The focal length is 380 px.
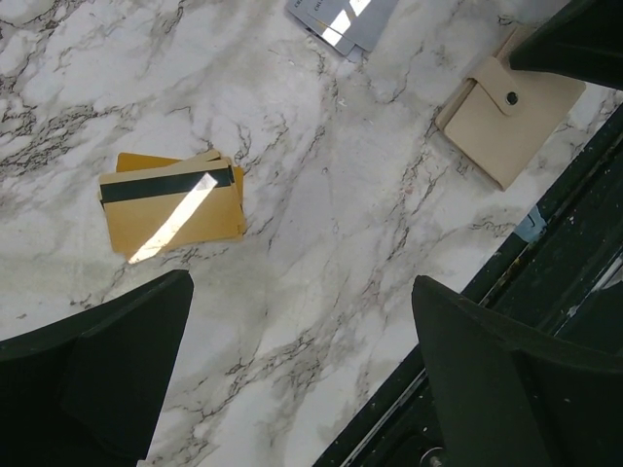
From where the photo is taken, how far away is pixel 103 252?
10.37 inches

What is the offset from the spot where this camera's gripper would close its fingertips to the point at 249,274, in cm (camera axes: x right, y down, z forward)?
(-4.1, 0.8, 13.3)

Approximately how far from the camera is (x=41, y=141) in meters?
0.251

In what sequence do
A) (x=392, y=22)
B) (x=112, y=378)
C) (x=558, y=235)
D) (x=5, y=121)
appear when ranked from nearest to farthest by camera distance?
(x=112, y=378)
(x=5, y=121)
(x=392, y=22)
(x=558, y=235)

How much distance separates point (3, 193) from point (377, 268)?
10.44 inches

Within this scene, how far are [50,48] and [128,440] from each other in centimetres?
26.1

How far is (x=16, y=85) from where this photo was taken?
0.246m

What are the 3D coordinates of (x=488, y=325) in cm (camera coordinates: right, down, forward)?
(4.3, 2.1, 9.3)

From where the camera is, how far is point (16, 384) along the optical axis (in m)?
0.064

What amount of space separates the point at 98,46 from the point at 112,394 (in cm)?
24.8

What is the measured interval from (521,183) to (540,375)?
290 mm

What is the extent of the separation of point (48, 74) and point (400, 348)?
32.0 cm

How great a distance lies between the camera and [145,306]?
0.110 metres

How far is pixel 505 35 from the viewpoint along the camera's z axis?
29.8 centimetres

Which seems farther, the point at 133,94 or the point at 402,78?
the point at 402,78

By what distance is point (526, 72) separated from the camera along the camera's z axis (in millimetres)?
284

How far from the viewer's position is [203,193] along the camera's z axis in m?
0.265

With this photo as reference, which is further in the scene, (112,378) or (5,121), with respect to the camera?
(5,121)

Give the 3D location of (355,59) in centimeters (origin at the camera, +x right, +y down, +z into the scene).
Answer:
(3.1, -13.1, 27.9)

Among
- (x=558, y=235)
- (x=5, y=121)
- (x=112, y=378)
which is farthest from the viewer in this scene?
(x=558, y=235)

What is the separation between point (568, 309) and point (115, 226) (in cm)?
37.1

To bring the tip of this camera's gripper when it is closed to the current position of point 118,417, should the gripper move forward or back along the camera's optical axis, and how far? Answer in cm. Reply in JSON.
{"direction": "back", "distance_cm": 5.3}

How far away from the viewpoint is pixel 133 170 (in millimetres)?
257

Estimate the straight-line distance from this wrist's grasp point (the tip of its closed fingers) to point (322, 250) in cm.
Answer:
14.1

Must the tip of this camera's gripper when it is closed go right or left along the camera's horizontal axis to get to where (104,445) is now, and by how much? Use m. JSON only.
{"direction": "left", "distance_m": 0.044}

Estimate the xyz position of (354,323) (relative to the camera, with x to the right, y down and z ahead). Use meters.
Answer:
(0.032, 0.067, 0.299)

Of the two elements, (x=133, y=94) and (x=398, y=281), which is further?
(x=398, y=281)
